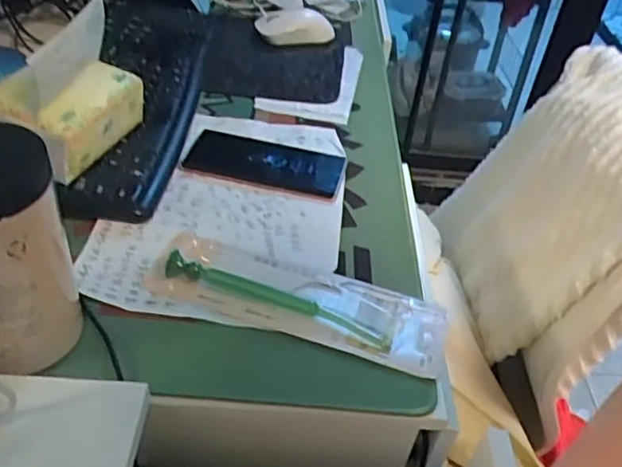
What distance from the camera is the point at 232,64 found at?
30.67 inches

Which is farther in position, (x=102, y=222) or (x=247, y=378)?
(x=102, y=222)

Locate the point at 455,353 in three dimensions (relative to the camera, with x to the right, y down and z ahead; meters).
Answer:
(0.168, 0.139, 0.703)

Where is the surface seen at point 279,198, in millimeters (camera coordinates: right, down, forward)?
(-30, -33, 578)

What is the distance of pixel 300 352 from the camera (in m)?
0.445

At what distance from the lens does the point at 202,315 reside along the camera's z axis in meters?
0.461

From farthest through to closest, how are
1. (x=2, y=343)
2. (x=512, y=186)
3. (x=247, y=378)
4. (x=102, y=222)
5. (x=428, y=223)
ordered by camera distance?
(x=428, y=223), (x=512, y=186), (x=102, y=222), (x=247, y=378), (x=2, y=343)

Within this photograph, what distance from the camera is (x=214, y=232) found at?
53.9cm

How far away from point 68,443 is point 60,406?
0.076ft

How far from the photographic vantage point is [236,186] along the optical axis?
0.586 metres

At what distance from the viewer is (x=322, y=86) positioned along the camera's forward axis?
77.2 centimetres

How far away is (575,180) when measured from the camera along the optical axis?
61.4 centimetres

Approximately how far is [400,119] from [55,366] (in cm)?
160.1

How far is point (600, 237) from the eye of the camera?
0.570 m

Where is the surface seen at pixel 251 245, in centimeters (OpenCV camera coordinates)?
(-5.2, 1.0, 52.7)

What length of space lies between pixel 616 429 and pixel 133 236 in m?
0.396

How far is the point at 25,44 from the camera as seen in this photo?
0.760 metres

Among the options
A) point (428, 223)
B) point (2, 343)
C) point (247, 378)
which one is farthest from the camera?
point (428, 223)

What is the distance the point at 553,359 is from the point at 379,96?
0.393 meters

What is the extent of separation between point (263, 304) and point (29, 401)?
6.77 inches

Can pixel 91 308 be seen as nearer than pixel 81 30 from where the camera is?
Yes

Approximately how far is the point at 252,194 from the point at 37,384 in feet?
0.888

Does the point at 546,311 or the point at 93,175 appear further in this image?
the point at 546,311
